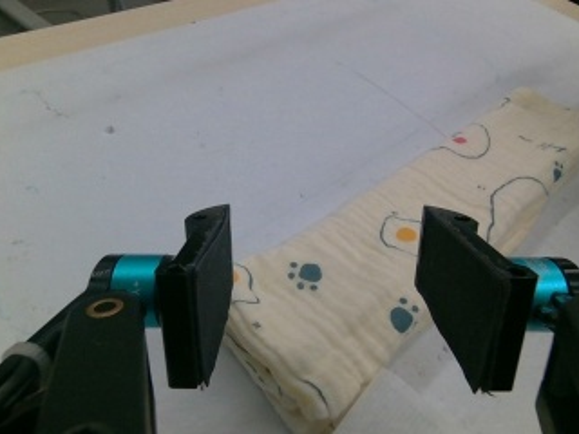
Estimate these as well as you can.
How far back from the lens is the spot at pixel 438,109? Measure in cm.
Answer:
31 centimeters or so.
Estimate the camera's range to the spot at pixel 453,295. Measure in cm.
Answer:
Somewhere near 9 centimeters.
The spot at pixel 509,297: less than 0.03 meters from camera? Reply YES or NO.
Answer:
NO
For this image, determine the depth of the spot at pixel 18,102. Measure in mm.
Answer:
The depth is 252 millimeters.
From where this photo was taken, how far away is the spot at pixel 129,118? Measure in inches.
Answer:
Roughly 10 inches.
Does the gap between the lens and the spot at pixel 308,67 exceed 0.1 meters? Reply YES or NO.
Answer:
YES
